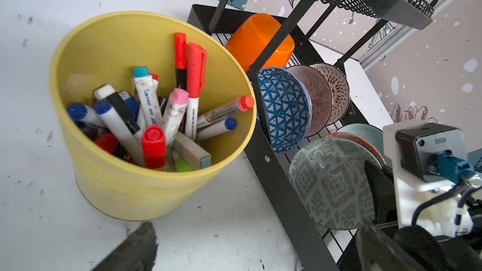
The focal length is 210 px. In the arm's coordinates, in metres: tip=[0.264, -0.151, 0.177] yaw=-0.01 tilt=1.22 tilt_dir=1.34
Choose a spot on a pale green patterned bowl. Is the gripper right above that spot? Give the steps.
Pale green patterned bowl: at (328, 175)
Where the gripper would land: (166, 267)
Gap right in the picture: about 0.194 m
Gap up in the picture: about 0.109 m
Picture right, in the arm's axes = (cos(yaw), sin(yaw)) = (cos(-0.01), sin(-0.01)) = (1.000, -0.010)
Picture up, in the arm's axes = (-sin(yaw), cos(yaw)) = (0.010, 1.000)
Move = gap right * picture right + gap up * picture up = 0.194 * (1.000, -0.010) + 0.109 * (0.010, 1.000) = (0.195, 0.107) m
Goal = tip + move = (0.264, -0.151) + (0.195, 0.107) = (0.459, -0.044) m
Distance to move = sqrt(0.195^2 + 0.107^2) = 0.222 m
Lined up (within 0.02 m)? 0.222 >= 0.02, so no
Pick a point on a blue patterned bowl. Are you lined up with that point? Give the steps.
Blue patterned bowl: at (286, 101)
Where the gripper would land: (166, 267)
Gap right in the picture: about 0.094 m
Gap up in the picture: about 0.172 m
Picture right, in the arm's axes = (cos(yaw), sin(yaw)) = (cos(-0.01), sin(-0.01)) = (1.000, -0.010)
Picture up, in the arm's axes = (-sin(yaw), cos(yaw)) = (0.010, 1.000)
Move = gap right * picture right + gap up * picture up = 0.094 * (1.000, -0.010) + 0.172 * (0.010, 1.000) = (0.096, 0.171) m
Goal = tip + move = (0.264, -0.151) + (0.096, 0.171) = (0.360, 0.020) m
Distance to move = sqrt(0.096^2 + 0.171^2) = 0.196 m
Lined up (within 0.02 m)? 0.196 >= 0.02, so no
